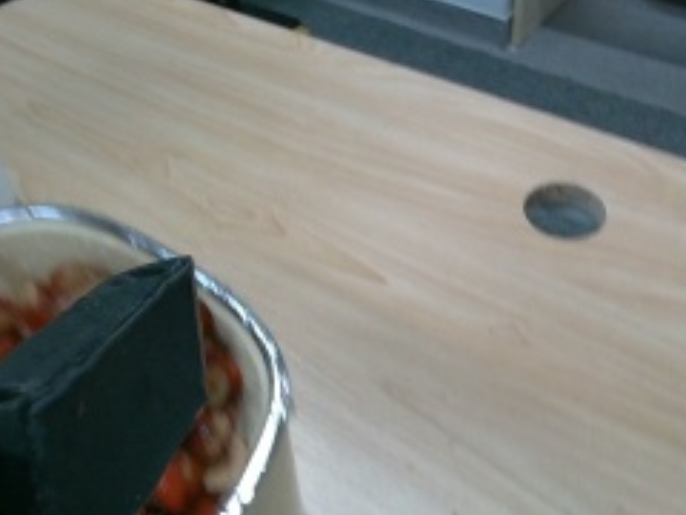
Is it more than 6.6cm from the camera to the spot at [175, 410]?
Yes.
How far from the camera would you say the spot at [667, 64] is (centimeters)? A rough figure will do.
Roughly 146cm from the viewpoint.
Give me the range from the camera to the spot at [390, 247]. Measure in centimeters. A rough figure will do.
Close to 36cm.
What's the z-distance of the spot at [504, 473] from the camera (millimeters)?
Its depth is about 264mm.
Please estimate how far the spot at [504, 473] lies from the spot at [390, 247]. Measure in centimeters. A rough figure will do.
Looks like 14cm.
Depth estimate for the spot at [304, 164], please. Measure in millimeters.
Depth: 417mm.
